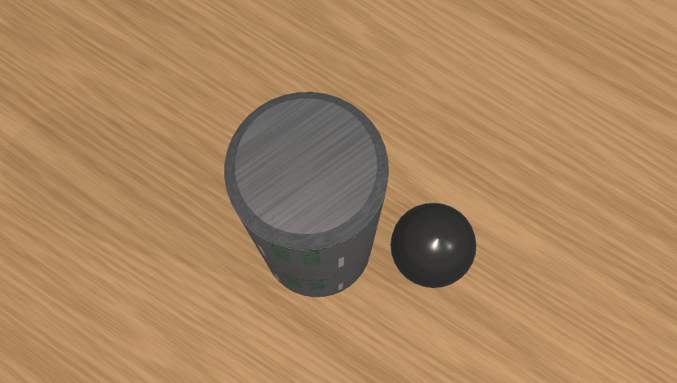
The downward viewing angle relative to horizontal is 75°.
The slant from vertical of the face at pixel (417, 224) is 55°.
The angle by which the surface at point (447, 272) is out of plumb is 38°.
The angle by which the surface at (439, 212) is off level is 39°.
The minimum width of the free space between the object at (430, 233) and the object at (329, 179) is 0.9 cm.
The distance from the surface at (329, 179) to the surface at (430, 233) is 10.4 cm.
